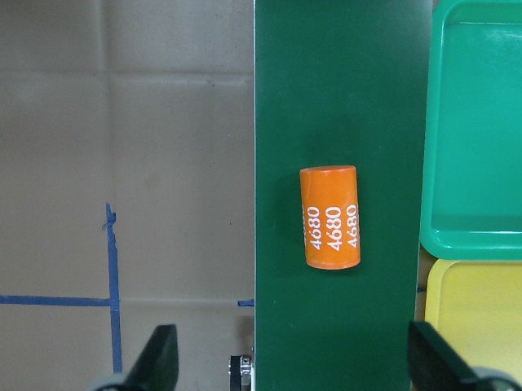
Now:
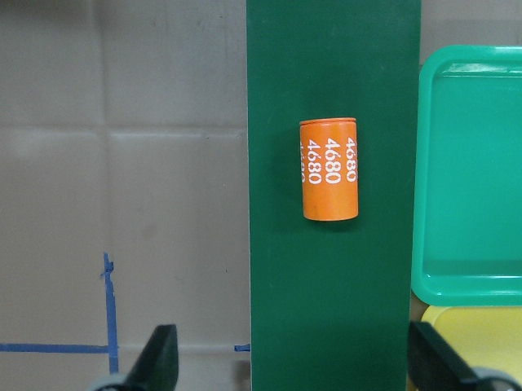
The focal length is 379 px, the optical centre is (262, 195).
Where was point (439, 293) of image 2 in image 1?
[447, 246]
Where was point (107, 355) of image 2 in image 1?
[108, 308]
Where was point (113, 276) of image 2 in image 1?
[116, 227]
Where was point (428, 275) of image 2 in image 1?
[437, 230]
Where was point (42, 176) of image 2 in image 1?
[43, 123]
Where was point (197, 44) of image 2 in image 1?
out of view
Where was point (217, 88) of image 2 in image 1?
[223, 33]
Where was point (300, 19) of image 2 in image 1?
out of view
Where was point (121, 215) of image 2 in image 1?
[123, 164]
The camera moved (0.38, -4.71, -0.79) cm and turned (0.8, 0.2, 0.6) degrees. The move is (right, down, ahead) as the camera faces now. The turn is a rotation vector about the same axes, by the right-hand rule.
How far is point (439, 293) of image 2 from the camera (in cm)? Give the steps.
Same point in image 1: (447, 246)
Lens distortion: small
Corrected for the turn = (447, 246) rotated by (-0.8, -0.2, -0.6) degrees = (446, 249)
Parallax in y = 249 - 293 = -44 px
Pixels from centre = 249 - 195 = 54 px
Depth = (focal length × move down - pixels from centre × move ahead) / parallax = (379 × (-4.71) - 54 × (-0.79)) / (-44) = (-1785.09 - (-42.66)) / (-44) = -1742.43 / (-44) = 39.6 cm
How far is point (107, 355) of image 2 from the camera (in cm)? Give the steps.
Same point in image 1: (108, 308)
Lens distortion: small
Corrected for the turn = (108, 308) rotated by (-0.8, -0.2, -0.6) degrees = (107, 316)
Parallax in y = 316 - 355 = -39 px
Pixels from centre = 316 - 195 = 121 px
Depth = (focal length × move down - pixels from centre × move ahead) / parallax = (379 × (-4.71) - 121 × (-0.79)) / (-39) = (-1785.09 - (-95.59)) / (-39) = -1689.5 / (-39) = 43.3 cm
